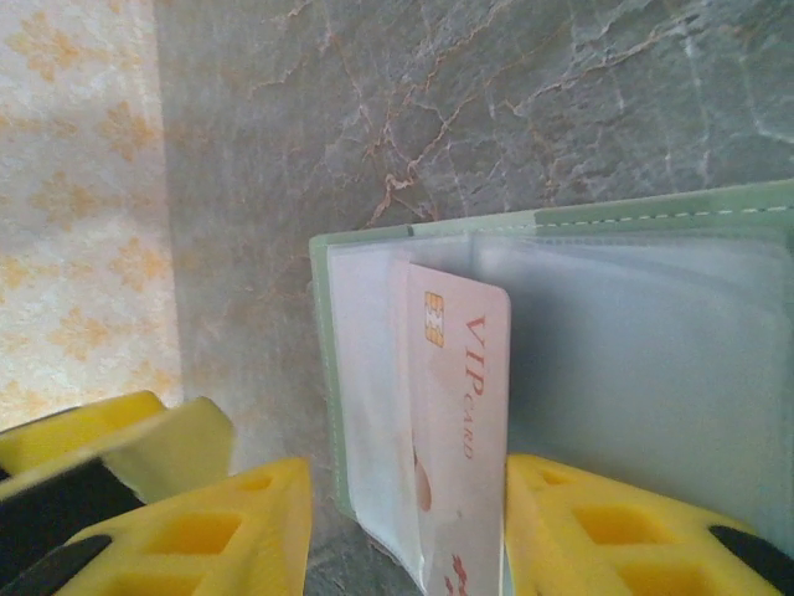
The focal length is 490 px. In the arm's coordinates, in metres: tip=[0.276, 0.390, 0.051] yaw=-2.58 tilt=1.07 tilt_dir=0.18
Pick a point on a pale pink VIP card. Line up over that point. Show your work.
Pale pink VIP card: at (455, 329)
Where the gripper would land: (471, 456)
Error right in the image ~ -0.006 m
Error up in the image ~ 0.026 m
Image right, in the arm's axes = (cos(yaw), sin(yaw)) = (cos(-2.58), sin(-2.58)) = (-0.846, -0.533)
Image up, in the arm's axes = (-sin(yaw), cos(yaw)) = (0.533, -0.846)
Move = error right * image right + error up * image up = -0.006 * (-0.846, -0.533) + 0.026 * (0.533, -0.846) = (0.019, -0.019) m
Target = tip + move = (0.276, 0.390) + (0.019, -0.019) = (0.295, 0.371) m
Length of the move = sqrt(0.019**2 + (-0.019)**2) = 0.027 m
Already lined up (within 0.02 m)? 0.027 >= 0.02, so no
